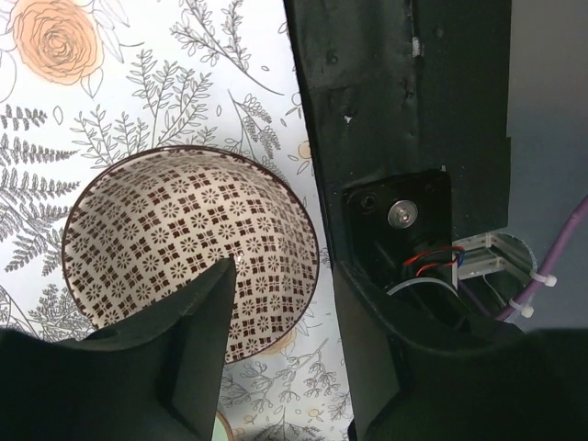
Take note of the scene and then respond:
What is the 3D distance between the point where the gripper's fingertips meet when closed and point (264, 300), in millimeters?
62

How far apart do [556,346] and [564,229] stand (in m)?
0.284

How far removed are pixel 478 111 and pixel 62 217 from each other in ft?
0.840

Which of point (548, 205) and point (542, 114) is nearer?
point (542, 114)

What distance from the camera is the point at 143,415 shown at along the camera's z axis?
6.4 centimetres

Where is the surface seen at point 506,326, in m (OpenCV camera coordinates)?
(0.115, 0.054, 0.186)

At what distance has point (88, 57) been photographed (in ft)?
0.590

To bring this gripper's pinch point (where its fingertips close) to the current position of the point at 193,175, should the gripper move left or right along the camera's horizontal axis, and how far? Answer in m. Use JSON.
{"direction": "left", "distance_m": 0.049}

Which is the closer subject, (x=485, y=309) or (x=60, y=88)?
(x=60, y=88)

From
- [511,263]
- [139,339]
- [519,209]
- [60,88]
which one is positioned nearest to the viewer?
[139,339]

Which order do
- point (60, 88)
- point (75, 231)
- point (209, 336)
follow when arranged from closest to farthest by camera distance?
point (209, 336)
point (75, 231)
point (60, 88)

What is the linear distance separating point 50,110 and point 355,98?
164 mm

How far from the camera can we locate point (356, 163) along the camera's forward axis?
223mm

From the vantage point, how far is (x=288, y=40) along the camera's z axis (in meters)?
0.188

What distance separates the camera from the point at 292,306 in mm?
187

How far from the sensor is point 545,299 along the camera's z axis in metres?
0.284

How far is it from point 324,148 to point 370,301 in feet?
0.444

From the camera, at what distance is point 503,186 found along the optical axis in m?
0.239

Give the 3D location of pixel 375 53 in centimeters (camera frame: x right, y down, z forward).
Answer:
(4.9, -9.3, 19.6)

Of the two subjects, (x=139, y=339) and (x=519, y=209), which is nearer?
(x=139, y=339)

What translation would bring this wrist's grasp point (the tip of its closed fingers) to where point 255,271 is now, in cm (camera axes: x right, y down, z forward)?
(-1.7, 1.1, 6.7)

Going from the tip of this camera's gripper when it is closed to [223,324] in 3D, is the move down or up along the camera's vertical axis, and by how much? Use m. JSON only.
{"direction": "down", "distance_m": 0.018}

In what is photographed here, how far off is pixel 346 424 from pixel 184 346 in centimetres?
28.7

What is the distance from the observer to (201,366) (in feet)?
0.319

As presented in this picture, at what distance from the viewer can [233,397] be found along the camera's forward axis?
0.285 meters

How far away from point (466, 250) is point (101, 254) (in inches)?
9.39

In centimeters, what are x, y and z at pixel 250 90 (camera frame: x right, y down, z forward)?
(-2.0, -7.3, 19.6)
